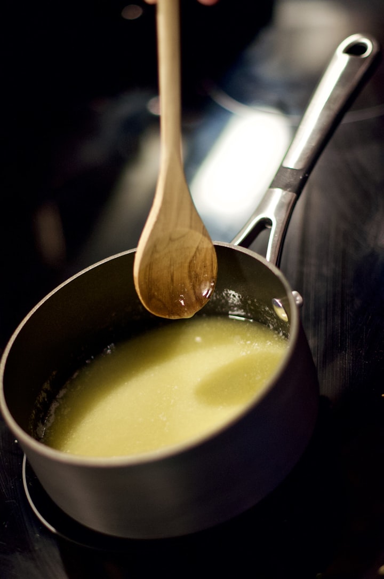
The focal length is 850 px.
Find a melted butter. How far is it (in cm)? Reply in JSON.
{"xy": [164, 386], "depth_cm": 46.8}
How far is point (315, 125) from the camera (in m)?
0.48
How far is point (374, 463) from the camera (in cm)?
41.0
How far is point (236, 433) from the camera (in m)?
0.35
